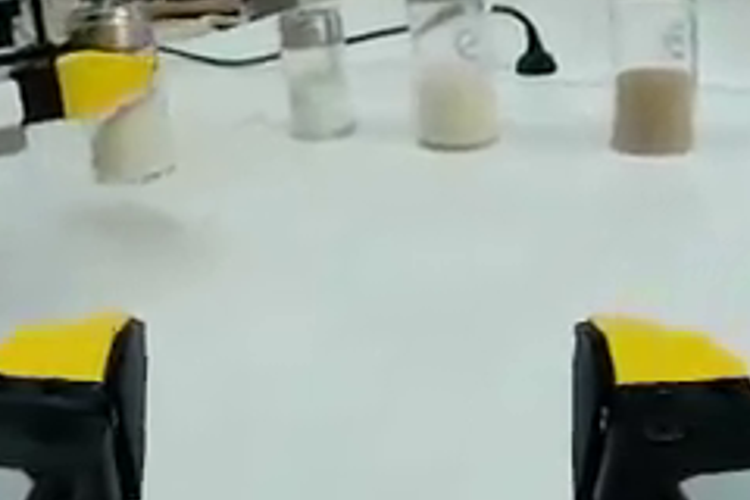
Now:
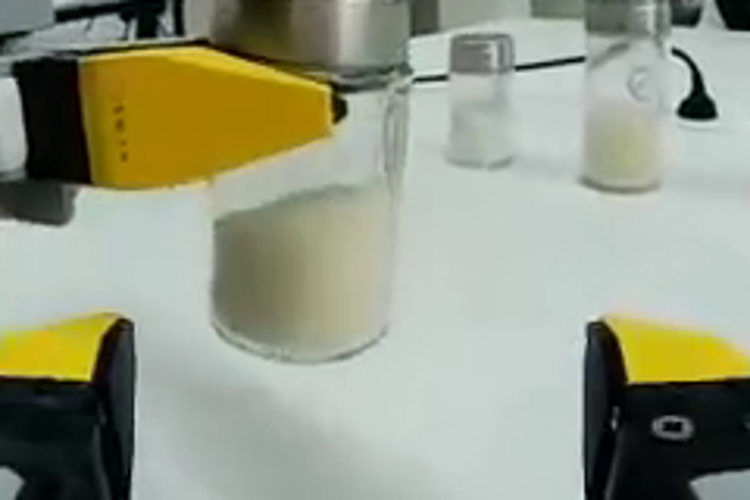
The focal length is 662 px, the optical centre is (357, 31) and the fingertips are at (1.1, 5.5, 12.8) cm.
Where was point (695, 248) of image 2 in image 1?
[534, 199]
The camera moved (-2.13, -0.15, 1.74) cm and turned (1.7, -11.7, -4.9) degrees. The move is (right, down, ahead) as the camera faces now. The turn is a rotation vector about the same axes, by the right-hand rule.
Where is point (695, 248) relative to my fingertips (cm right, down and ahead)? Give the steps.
In image 1: (534, 199)
Lens distortion: too large to triangulate
Estimated depth: about 29.3 cm
Right of the camera: about 17.2 cm
Down from the camera: about 11.1 cm
Offset = (right, down, depth) - fingertips = (17.2, 11.1, 29.3) - (1.1, 5.5, 12.8) = (16.1, 5.6, 16.5) cm
Between the fingers? no
